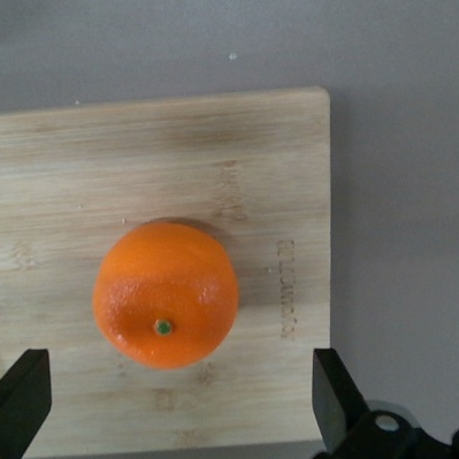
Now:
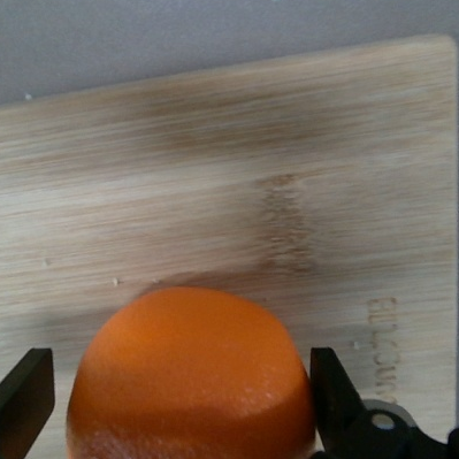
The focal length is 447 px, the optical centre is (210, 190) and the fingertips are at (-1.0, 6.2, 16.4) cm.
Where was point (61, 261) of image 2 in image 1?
[90, 206]
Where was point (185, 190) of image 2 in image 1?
[172, 166]
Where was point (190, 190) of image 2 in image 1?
[174, 166]
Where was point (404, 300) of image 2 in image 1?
[298, 242]
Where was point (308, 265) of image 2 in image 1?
[242, 216]
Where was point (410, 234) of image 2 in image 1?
[302, 201]
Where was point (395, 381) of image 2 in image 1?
[292, 295]
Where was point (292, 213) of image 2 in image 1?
[234, 184]
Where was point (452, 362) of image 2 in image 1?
[328, 284]
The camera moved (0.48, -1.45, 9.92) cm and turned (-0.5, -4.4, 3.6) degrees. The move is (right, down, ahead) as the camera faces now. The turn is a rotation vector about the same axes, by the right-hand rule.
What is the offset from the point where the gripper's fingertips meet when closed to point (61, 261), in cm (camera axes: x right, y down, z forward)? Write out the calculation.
Match in image 1: (90, 206)
Lens distortion: small
Corrected for the turn = (90, 206) rotated by (0.5, 4.4, -3.6) degrees = (127, 208)
Disparity in x = 127 - 61 = 66 px
Pixels from centre = 127 - 210 = -83 px
Depth = (focal length * move right - pixels from centre * move ahead) / disparity = (447 * 0.48 - (-83) * 9.92) / 66 = (214.56 - (-823.36)) / 66 = 1037.92 / 66 = 15.7 cm
Right of the camera = (x - centre x) * depth / focal length = (61 - 210) * 15.7 / 447 = -5.2 cm
Down from the camera = (y - centre y) * depth / focal length = (261 - 190) * 15.7 / 447 = 2.5 cm
From the fingertips = (right, down, depth) - fingertips = (-5.2, 2.5, 15.7) - (-1.0, 6.2, 16.4) = (-4.2, -3.7, -0.7) cm
If I closed now, would that point be between the fingertips? no
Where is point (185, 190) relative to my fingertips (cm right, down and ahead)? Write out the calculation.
Match in image 1: (172, 166)
Lens distortion: small
Corrected for the turn = (172, 166) rotated by (0.5, 4.4, -3.6) degrees = (205, 164)
Disparity in y = 164 - 190 = -26 px
Pixels from centre = 164 - 190 = -26 px
Depth = (focal length * move down - pixels from centre * move ahead) / disparity = (447 * (-1.45) - (-26) * 9.92) / (-26) = (-648.15 - (-257.92)) / (-26) = -390.23 / (-26) = 15.0 cm
Right of the camera = (x - centre x) * depth / focal length = (185 - 210) * 15.0 / 447 = -0.8 cm
Down from the camera = (y - centre y) * depth / focal length = (190 - 190) * 15.0 / 447 = 0.0 cm
From the fingertips = (right, down, depth) - fingertips = (-0.8, 0.0, 15.0) - (-1.0, 6.2, 16.4) = (0.2, -6.2, -1.4) cm
If I closed now, would that point be between the fingertips? no
